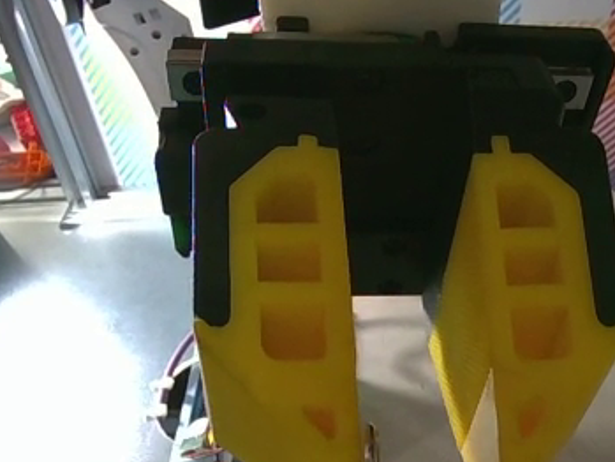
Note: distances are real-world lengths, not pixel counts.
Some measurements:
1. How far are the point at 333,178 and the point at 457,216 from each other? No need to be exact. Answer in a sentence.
distance from the point at 333,178 to the point at 457,216 is roughly 3 cm
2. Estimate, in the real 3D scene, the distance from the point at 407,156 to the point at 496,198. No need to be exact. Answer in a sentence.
The point at 407,156 and the point at 496,198 sit about 3 cm from each other.
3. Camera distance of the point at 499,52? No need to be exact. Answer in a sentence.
The point at 499,52 appears at a camera distance of 16 cm.
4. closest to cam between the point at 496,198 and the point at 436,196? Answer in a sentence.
Looking at the point at 496,198 and the point at 436,196, the camera sits closer to the point at 496,198.
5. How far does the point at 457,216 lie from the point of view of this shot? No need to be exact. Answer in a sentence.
The photo places the point at 457,216 at a depth of 15 cm.
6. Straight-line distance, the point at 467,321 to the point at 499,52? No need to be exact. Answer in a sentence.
The distance of the point at 467,321 from the point at 499,52 is about 6 cm.
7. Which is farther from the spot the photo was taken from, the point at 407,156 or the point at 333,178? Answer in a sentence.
From the camera's viewpoint, the farther of the point at 407,156 and the point at 333,178 is the point at 407,156.
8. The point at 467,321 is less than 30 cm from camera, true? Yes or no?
Yes.
